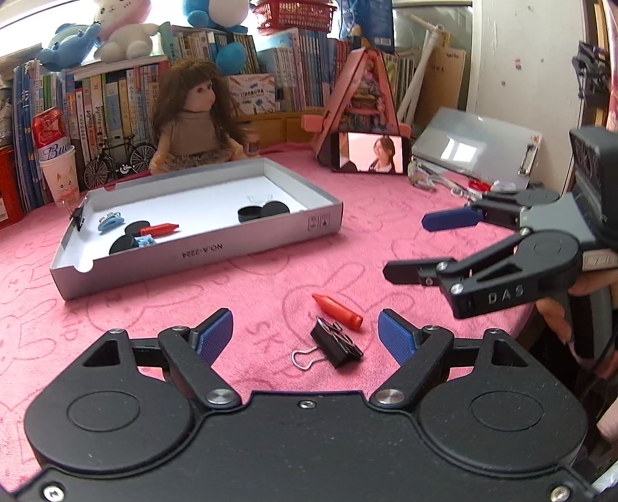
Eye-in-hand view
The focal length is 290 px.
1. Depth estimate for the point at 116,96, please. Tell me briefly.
Depth: 0.441 m.
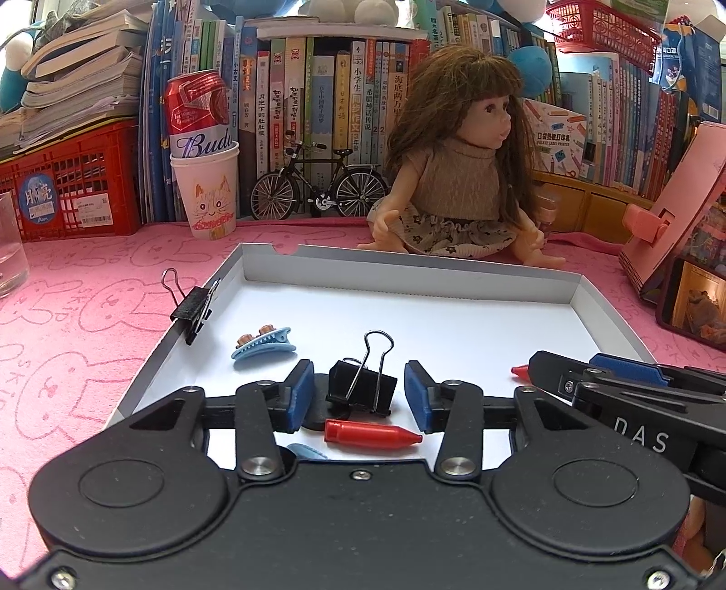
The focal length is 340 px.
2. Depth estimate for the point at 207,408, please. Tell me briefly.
Depth: 0.086 m.
